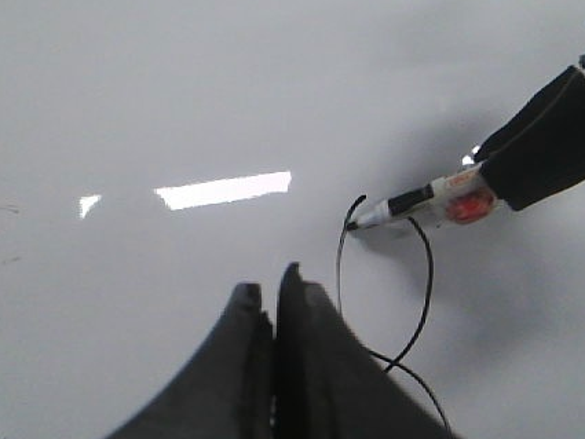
Guess how far the spot at [212, 240] is from the lens. No need to be exact.
395mm
For the spot at [498, 86] and the spot at [160, 201], whose distance to the camera is larger?
The spot at [498, 86]
What's the range from the camera to the spot at [315, 69]? No need to be exact.
421mm
